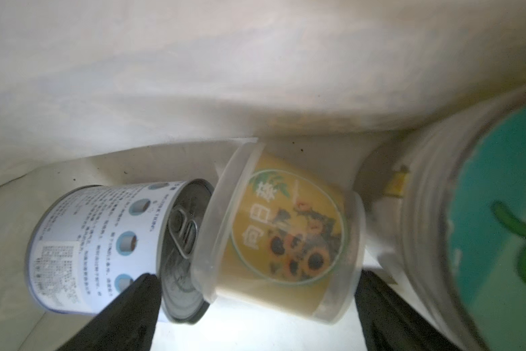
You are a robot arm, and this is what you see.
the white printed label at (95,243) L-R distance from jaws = Left: 7.6 centimeters.
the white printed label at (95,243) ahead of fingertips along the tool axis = 1.3 centimeters.
